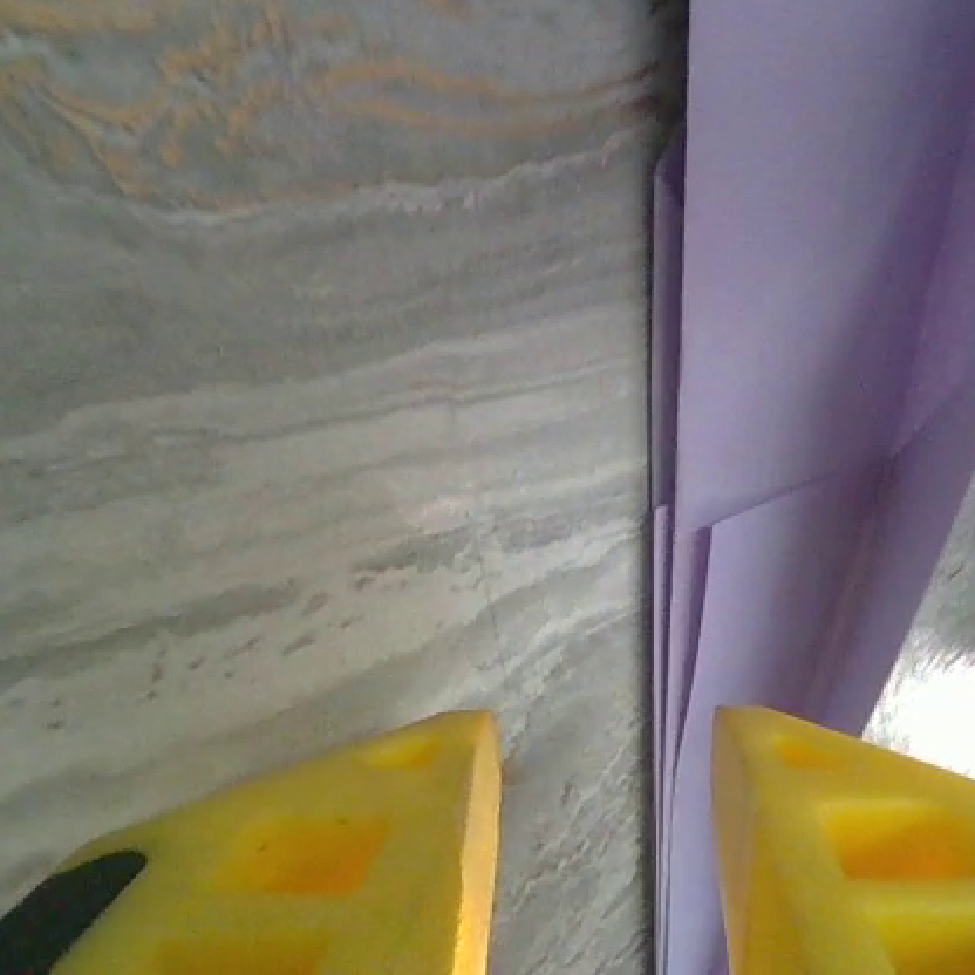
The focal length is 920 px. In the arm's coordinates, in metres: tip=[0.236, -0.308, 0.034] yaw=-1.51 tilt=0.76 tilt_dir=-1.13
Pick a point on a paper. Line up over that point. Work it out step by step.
Paper: at (866, 219)
Where the gripper would land: (491, 691)
Gap right in the picture ≈ 0.068 m
Gap up in the picture ≈ 0.055 m
Picture right, in the arm's axes = (cos(yaw), sin(yaw)) = (cos(-1.51), sin(-1.51)) = (0.061, -0.998)
Picture up, in the arm's axes = (-sin(yaw), cos(yaw)) = (0.998, 0.061)
Move = gap right × picture right + gap up × picture up = 0.068 × (0.061, -0.998) + 0.055 × (0.998, 0.061) = (0.059, -0.065) m
Target = tip + move = (0.236, -0.308) + (0.059, -0.065) = (0.295, -0.373) m
Distance to move = √(0.059² + (-0.065)²) = 0.088 m
Lined up already (within 0.02 m)? 0.088 ≥ 0.02, so no
